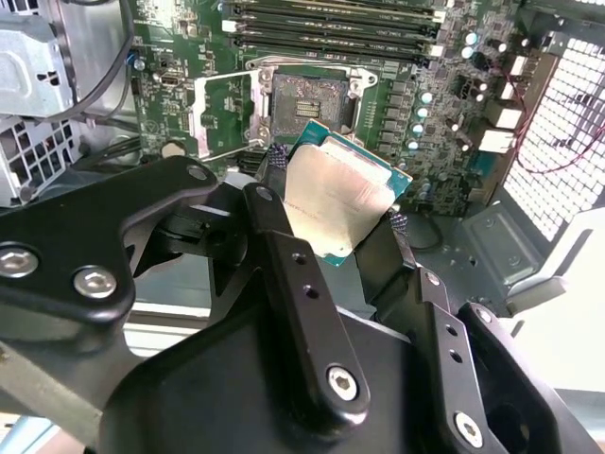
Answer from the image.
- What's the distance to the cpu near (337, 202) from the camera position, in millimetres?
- Close to 146 mm.
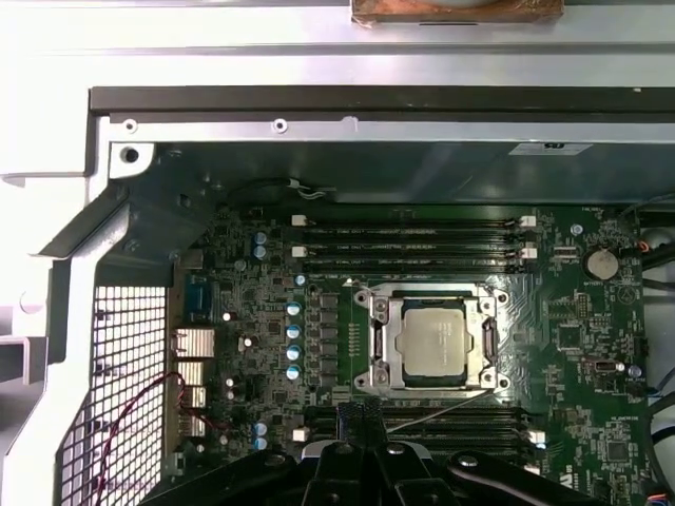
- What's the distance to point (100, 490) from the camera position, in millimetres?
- Close to 170 mm.
